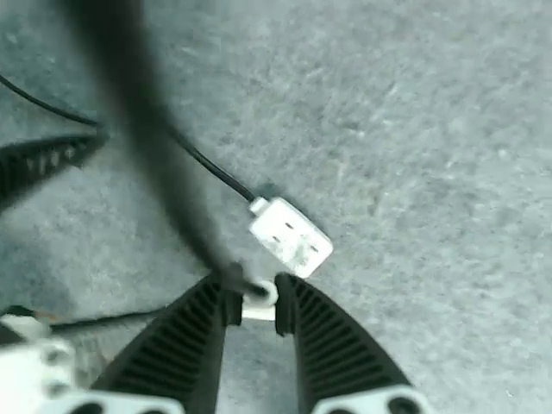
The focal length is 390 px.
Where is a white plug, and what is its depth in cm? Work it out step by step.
Pixel: (280, 228)
Endpoints: (253, 201), (319, 264)
Apparent size = √((319 − 253)² + (264 − 201)²) = 91 px
True size ≈ 6.1 cm
Depth = focal length × true size ÷ apparent size = 390 × 6.1 ÷ 91 = 26.1 cm
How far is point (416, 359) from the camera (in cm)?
26.9
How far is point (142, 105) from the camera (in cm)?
25.8
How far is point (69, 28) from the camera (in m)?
0.26
